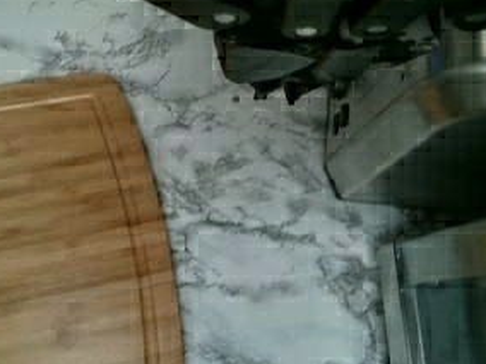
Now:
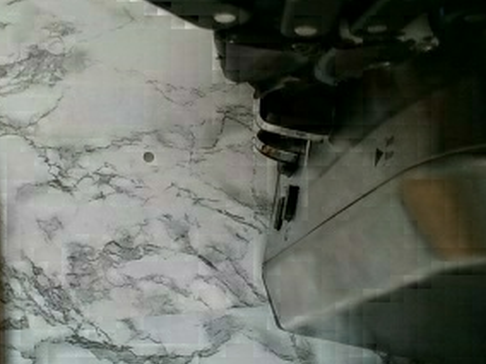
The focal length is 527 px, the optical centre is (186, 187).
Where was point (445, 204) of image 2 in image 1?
[438, 97]
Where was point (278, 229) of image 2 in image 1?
[335, 134]
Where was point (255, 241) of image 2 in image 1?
[315, 148]
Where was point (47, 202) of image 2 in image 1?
[174, 136]
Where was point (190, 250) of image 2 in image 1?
[272, 159]
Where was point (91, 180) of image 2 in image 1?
[200, 119]
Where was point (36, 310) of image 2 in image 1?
[181, 206]
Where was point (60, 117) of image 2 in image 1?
[172, 78]
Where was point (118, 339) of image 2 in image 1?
[235, 219]
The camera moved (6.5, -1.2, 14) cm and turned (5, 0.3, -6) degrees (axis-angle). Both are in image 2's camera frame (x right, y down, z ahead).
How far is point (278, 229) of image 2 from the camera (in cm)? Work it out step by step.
In image 1: (335, 134)
Lens distortion: small
With the camera's turn undone = (335, 134) rotated by (-5, -0.3, 6) degrees = (334, 196)
Parallax in x = 334 − 278 = 56 px
Pixels from centre = 334 − 186 = 148 px
Depth = (focal length × move right − pixels from centre × move ahead) / parallax = (527 × 6.5 − 148 × 14) / 56 = (3425.5 − 2072) / 56 = 1353.5 / 56 = 24.2 cm
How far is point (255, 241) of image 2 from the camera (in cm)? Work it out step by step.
In image 1: (315, 148)
Lens distortion: small
With the camera's turn undone = (315, 148) rotated by (-5, -0.3, 6) degrees = (313, 208)
Parallax in x = 313 − 255 = 58 px
Pixels from centre = 313 − 186 = 127 px
Depth = (focal length × move right − pixels from centre × move ahead) / parallax = (527 × 6.5 − 127 × 14) / 58 = (3425.5 − 1778) / 58 = 1647.5 / 58 = 28.4 cm
